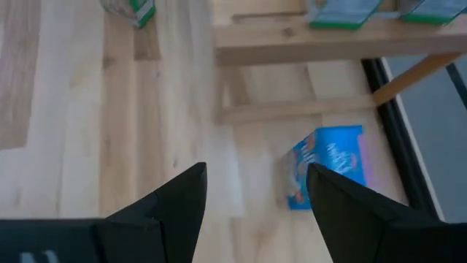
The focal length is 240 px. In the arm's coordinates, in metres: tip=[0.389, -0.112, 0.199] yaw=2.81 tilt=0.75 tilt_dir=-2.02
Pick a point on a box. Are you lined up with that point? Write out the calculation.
Box: pixel (331, 148)
Spot straight below the gripper: (227, 208)
Gap right in the image ≈ 0.082 m
Gap up in the image ≈ 0.042 m
Image right, in the arm's axes = (cos(yaw), sin(yaw)) = (cos(2.81), sin(2.81)) = (-0.946, 0.326)
Image up, in the arm's axes = (-sin(yaw), cos(yaw)) = (-0.326, -0.946)
Move = gap right * image right + gap up * image up = 0.082 * (-0.946, 0.326) + 0.042 * (-0.326, -0.946) = (-0.091, -0.013) m
Target = tip + move = (0.389, -0.112) + (-0.091, -0.013) = (0.298, -0.125) m
Distance to move = sqrt((-0.091)^2 + (-0.013)^2) = 0.092 m
Lined up (within 0.02 m)? 0.092 >= 0.02, so no
